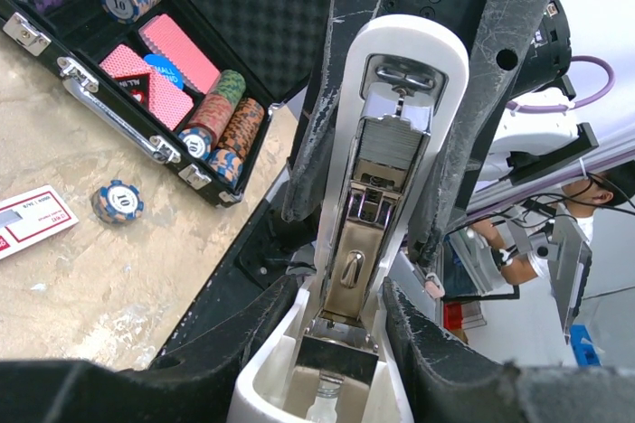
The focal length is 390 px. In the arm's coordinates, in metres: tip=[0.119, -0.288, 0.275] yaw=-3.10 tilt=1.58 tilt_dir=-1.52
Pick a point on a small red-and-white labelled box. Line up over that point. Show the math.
Small red-and-white labelled box: at (16, 221)
Spot straight below the gripper: (21, 409)
Gap right in the picture ≈ -0.070 m
Gap up in the picture ≈ 0.107 m
Picture right, in the arm's axes = (cos(yaw), sin(yaw)) = (cos(-3.10), sin(-3.10)) = (-0.999, -0.042)
Picture up, in the arm's axes = (-sin(yaw), cos(yaw)) = (0.042, -0.999)
Move = gap right × picture right + gap up × picture up = -0.070 × (-0.999, -0.042) + 0.107 × (0.042, -0.999) = (0.074, -0.104) m
Goal = tip + move = (0.119, -0.288) + (0.074, -0.104) = (0.193, -0.392) m
Length of the move = √(0.074² + (-0.104)²) = 0.128 m
Lined up already (within 0.02 m)? 0.128 ≥ 0.02, so no
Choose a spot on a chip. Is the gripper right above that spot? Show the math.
Chip: at (115, 201)
Spot straight below the gripper: (21, 409)
Gap right in the picture ≈ -0.022 m (measured parallel to the ground, though from here the point appears right of the landing spot)
Gap up in the picture ≈ 0.168 m
Picture right, in the arm's axes = (cos(yaw), sin(yaw)) = (cos(-3.10), sin(-3.10)) = (-0.999, -0.042)
Picture up, in the arm's axes = (-sin(yaw), cos(yaw)) = (0.042, -0.999)
Move = gap right × picture right + gap up × picture up = -0.022 × (-0.999, -0.042) + 0.168 × (0.042, -0.999) = (0.029, -0.167) m
Goal = tip + move = (0.119, -0.288) + (0.029, -0.167) = (0.148, -0.455) m
Length of the move = √(0.029² + (-0.167)²) = 0.169 m
Lined up (within 0.02 m)? 0.169 ≥ 0.02, so no
